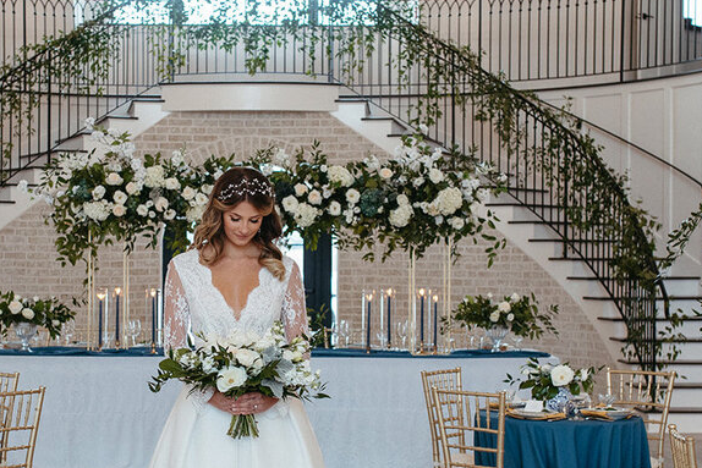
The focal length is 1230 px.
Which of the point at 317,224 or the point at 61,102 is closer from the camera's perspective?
the point at 317,224

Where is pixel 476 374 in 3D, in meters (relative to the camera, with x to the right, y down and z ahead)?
(0.86, 0.98, 8.58)

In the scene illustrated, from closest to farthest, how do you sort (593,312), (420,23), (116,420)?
1. (116,420)
2. (593,312)
3. (420,23)

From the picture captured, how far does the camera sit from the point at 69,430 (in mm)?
8360

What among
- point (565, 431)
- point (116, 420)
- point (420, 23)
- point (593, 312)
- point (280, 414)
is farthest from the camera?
point (420, 23)

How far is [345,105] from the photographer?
12.7 metres

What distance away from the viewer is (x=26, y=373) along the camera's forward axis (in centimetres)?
822

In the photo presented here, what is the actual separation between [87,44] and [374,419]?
562 cm

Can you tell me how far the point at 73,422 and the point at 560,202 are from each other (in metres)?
5.85

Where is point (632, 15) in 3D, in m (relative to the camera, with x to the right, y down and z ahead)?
(3.05, -2.37, 13.95)

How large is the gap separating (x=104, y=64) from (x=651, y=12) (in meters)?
5.98

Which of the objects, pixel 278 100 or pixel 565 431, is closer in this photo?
pixel 565 431

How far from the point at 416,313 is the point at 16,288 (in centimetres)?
490

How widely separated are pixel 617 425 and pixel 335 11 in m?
7.66

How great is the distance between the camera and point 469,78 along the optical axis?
13.0 meters

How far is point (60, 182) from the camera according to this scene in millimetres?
8565

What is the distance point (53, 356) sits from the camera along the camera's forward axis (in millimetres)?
8288

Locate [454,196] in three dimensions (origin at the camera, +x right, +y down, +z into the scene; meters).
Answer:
(0.70, -0.25, 8.56)

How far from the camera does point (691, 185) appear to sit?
1299 centimetres

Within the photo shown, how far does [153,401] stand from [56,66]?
5257 millimetres

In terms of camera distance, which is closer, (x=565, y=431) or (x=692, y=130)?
(x=565, y=431)

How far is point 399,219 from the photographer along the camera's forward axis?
8.55 meters

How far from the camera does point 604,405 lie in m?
6.27
